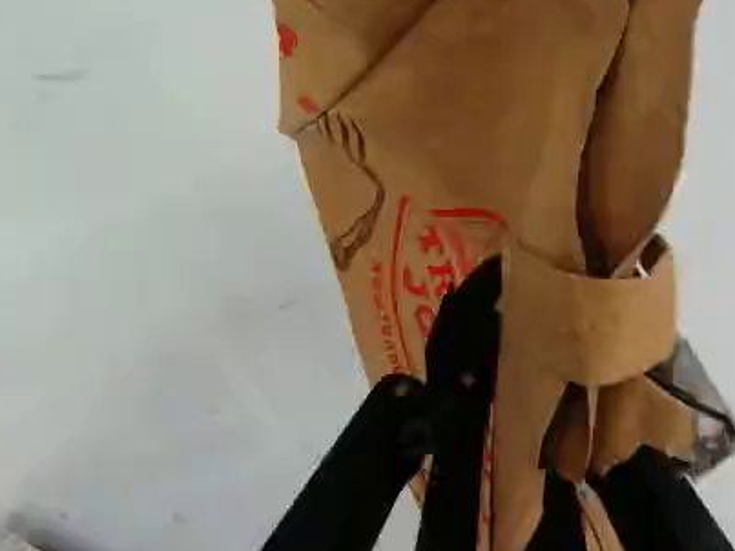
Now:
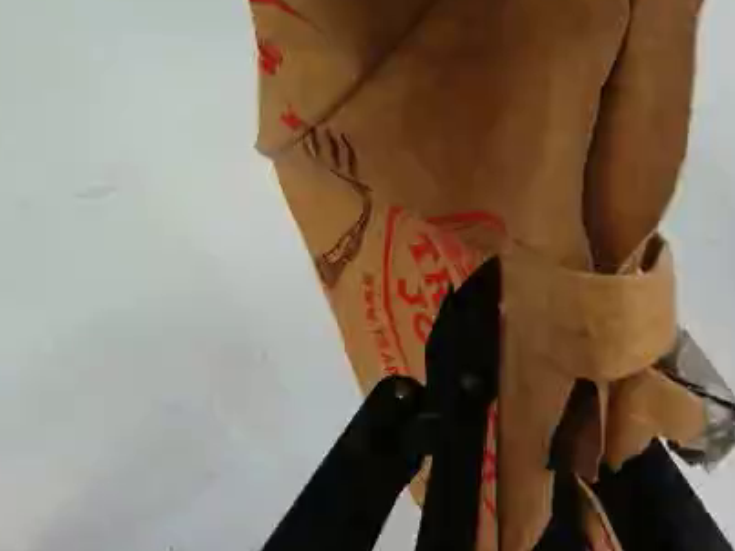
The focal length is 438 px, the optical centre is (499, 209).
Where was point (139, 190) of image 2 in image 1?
[116, 73]
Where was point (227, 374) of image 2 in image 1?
[236, 323]
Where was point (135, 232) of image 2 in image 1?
[114, 131]
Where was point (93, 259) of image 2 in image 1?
[64, 164]
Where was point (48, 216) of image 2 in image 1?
[4, 101]
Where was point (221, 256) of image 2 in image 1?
[226, 171]
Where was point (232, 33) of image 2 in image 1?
out of view
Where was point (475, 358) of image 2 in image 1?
on the gripper
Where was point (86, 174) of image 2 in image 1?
[47, 46]
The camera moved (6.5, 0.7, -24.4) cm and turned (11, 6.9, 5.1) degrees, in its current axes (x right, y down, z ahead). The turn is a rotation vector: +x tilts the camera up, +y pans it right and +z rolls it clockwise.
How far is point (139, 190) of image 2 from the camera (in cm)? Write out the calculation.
Match in image 1: (116, 73)
Lens distortion: small
Corrected for the turn = (116, 73) rotated by (-11, -6.9, -5.1) degrees = (20, 189)
Shift in x = 20 − 139 = -119 px
Pixels from centre = 20 − 499 = -479 px
Depth = (focal length × move right − pixels from centre × move ahead) / shift = (438 × 6.5 − (-479) × (-24.4)) / (-119) = (2847 − 11687.6) / (-119) = -8840.6 / (-119) = 74.3 cm
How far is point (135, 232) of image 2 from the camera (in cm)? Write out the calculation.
Match in image 1: (114, 131)
Lens distortion: small
Corrected for the turn = (114, 131) rotated by (-11, -6.9, -5.1) degrees = (11, 252)
Shift in x = 11 − 135 = -124 px
Pixels from centre = 11 − 499 = -488 px
Depth = (focal length × move right − pixels from centre × move ahead) / shift = (438 × 6.5 − (-488) × (-24.4)) / (-124) = (2847 − 11907.2) / (-124) = -9060.2 / (-124) = 73.1 cm
